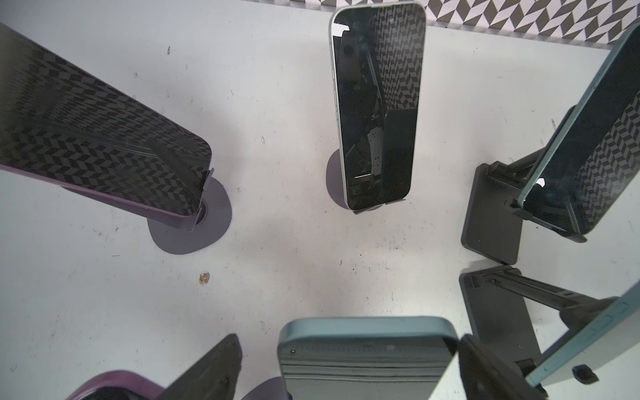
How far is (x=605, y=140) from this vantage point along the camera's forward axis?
19.1 centimetres

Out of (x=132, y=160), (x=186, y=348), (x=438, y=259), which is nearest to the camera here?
(x=132, y=160)

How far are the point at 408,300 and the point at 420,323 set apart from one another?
186 mm

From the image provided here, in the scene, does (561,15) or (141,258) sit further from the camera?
(561,15)

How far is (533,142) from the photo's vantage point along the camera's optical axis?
1.124ft

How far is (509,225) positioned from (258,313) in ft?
1.053

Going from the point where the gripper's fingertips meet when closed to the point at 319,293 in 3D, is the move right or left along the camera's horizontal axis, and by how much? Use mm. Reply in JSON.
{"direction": "left", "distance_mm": 22}

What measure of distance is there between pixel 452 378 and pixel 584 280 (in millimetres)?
221

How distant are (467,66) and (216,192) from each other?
418mm

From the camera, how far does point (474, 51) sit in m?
0.372

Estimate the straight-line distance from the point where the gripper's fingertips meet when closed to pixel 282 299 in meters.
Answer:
0.162

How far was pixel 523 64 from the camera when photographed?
0.379 metres

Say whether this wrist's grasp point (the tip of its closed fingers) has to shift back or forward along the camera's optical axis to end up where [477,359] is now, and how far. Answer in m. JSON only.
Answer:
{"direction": "back", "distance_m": 0.019}

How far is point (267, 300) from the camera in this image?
23.9 centimetres

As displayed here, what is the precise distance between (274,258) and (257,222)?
44 mm

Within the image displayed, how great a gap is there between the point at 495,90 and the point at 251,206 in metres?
0.407

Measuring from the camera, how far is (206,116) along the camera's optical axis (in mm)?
286

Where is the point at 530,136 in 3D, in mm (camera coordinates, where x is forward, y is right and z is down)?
(344, 292, -114)

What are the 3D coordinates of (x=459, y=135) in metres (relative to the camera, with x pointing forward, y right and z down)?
(0.327, 0.174, -0.109)

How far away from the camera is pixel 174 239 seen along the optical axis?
0.241 metres

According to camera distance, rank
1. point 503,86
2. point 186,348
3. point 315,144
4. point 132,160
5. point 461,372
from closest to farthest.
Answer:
point 461,372 → point 132,160 → point 186,348 → point 315,144 → point 503,86

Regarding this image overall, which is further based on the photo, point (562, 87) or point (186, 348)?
point (562, 87)

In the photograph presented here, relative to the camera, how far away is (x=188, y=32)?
31.6 centimetres

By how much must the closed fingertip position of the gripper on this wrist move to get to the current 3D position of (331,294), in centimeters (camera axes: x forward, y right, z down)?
(15.3, -0.9, 3.3)

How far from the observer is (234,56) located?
315 millimetres

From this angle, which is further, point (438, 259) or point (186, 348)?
point (438, 259)

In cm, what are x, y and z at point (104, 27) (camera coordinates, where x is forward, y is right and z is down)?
(30.4, -31.7, -23.6)
